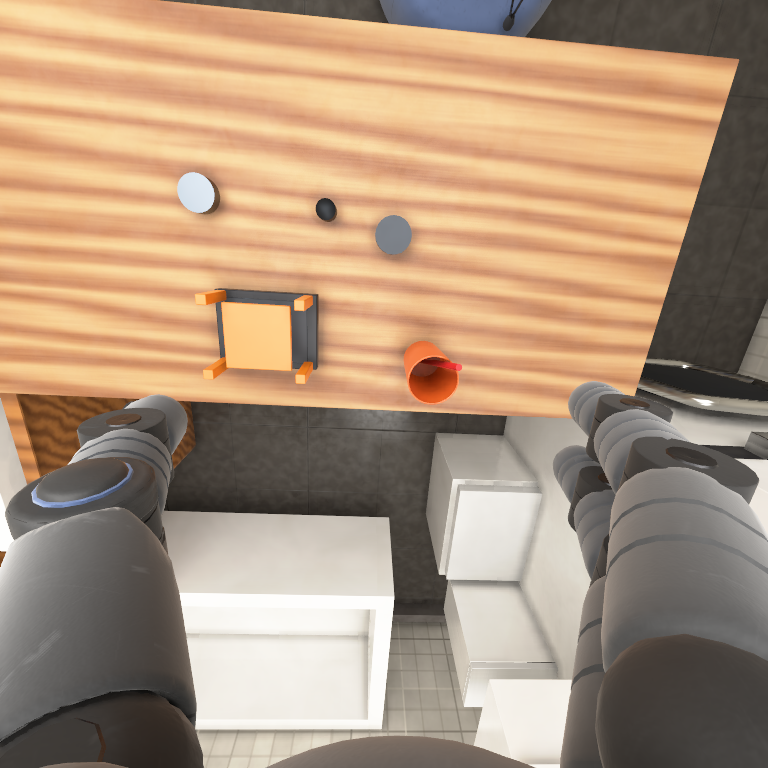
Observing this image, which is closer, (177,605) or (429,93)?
(177,605)

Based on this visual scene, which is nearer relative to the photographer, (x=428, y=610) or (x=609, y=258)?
(x=609, y=258)

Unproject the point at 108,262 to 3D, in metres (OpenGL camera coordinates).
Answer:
(-0.464, 0.205, -0.597)

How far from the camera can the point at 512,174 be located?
22.58 inches

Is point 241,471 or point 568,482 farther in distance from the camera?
point 241,471

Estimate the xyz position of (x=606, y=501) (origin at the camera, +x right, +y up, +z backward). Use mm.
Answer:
(74, -39, -118)

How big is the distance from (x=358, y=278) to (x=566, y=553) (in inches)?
40.49

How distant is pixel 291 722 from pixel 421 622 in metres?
0.74

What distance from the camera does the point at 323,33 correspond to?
0.51 meters

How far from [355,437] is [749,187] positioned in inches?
70.23

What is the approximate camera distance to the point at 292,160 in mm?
557

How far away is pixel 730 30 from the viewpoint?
3.778 ft

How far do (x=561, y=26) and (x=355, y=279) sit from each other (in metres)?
1.25

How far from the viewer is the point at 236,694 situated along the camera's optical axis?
1475 mm

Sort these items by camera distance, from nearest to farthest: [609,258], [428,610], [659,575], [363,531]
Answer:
[659,575] < [609,258] < [363,531] < [428,610]

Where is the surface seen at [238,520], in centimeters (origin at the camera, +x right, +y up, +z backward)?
(-62.0, -58.2, -151.0)

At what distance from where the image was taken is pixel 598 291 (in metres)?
0.64

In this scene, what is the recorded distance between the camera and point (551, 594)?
3.766 ft

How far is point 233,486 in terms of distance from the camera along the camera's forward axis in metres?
1.65

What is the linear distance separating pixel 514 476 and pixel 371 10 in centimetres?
160.0

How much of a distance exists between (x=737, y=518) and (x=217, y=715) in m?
2.00

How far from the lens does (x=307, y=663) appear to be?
1.60 metres

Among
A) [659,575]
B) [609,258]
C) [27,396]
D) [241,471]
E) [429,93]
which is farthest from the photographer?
[241,471]
